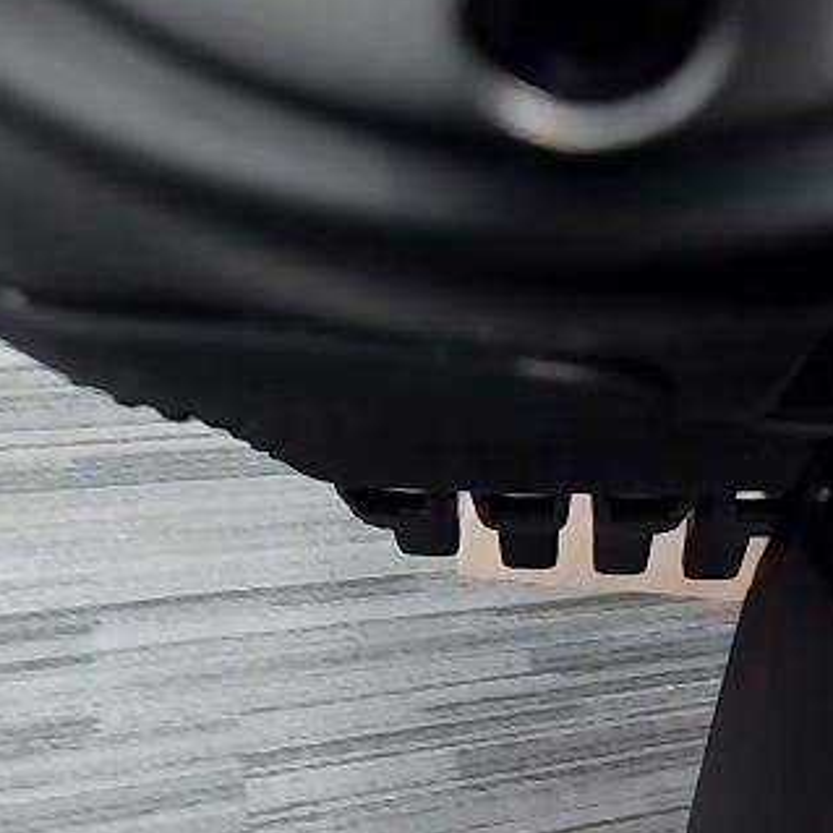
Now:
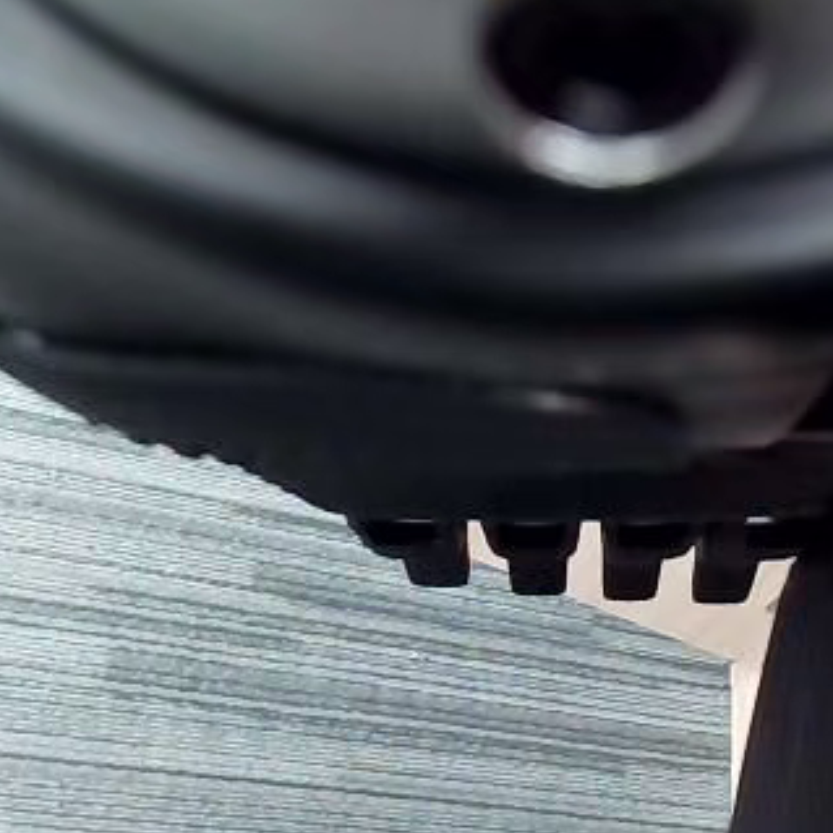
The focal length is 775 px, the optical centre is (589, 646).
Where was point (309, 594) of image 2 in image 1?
[576, 664]
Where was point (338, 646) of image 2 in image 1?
[612, 699]
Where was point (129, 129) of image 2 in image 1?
moved
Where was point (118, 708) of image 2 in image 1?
[479, 799]
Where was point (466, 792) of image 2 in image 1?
hidden
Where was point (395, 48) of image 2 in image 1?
moved
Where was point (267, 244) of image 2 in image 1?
on the gripper
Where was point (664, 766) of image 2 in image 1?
out of view
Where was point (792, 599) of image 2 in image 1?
on the gripper
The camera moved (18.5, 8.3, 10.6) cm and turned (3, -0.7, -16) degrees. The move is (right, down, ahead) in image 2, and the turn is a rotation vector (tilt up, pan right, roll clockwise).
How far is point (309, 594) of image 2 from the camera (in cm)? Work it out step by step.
Same point in image 1: (576, 664)
Lens distortion: small
Without the rotation = (576, 664) rotated by (-3, 0.7, 16) degrees = (575, 701)
Shift in x = 575 − 309 = 266 px
Pixels from centre = 575 − 589 = -14 px
Depth = (focal length × move right − pixels from centre × move ahead) / shift = (775 × 18.5 − (-14) × 10.6) / 266 = (14337.5 − (-148.4)) / 266 = 14485.9 / 266 = 54.5 cm
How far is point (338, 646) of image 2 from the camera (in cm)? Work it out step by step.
Same point in image 1: (612, 699)
Lens distortion: small
Without the rotation = (612, 699) rotated by (-3, 0.7, 16) degrees = (600, 745)
Shift in x = 600 − 338 = 262 px
Pixels from centre = 600 − 589 = 11 px
Depth = (focal length × move right − pixels from centre × move ahead) / shift = (775 × 18.5 − 11 × 10.6) / 262 = (14337.5 − 116.6) / 262 = 14220.9 / 262 = 54.3 cm
